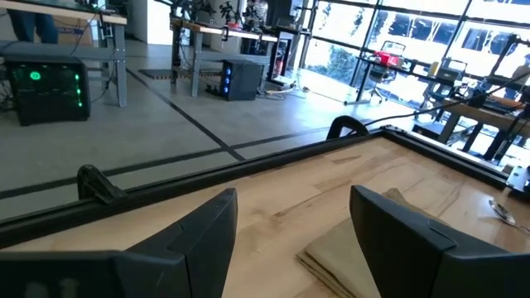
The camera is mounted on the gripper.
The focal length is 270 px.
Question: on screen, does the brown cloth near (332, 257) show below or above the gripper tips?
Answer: In the picture, the brown cloth near (332, 257) is below the gripper tips.

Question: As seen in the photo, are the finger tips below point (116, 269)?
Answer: No.

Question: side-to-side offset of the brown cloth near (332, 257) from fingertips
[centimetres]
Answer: Should be 6.3 centimetres to the right.

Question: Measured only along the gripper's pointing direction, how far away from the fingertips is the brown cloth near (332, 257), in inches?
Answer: That'd be 5.8 inches.

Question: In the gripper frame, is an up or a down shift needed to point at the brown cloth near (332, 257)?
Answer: Shift down.

